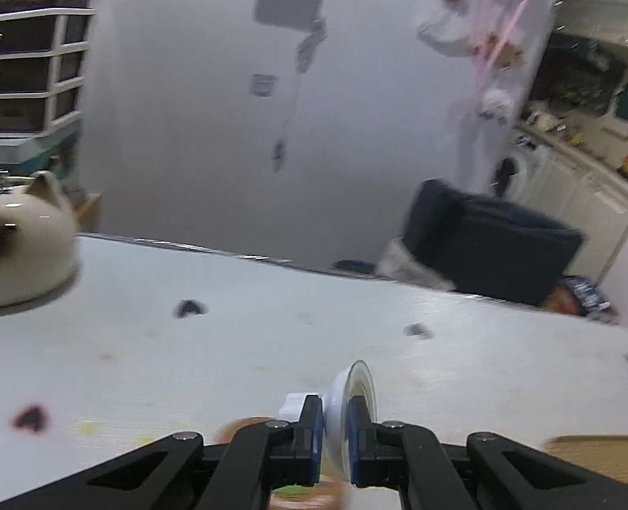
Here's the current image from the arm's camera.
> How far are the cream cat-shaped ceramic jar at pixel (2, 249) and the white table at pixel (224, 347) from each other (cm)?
24.3cm
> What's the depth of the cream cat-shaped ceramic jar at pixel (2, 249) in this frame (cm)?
31.9cm
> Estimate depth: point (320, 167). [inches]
43.1in
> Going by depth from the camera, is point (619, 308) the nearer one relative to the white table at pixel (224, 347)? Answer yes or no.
No
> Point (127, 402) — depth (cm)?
30.2cm
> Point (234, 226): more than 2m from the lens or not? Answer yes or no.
No
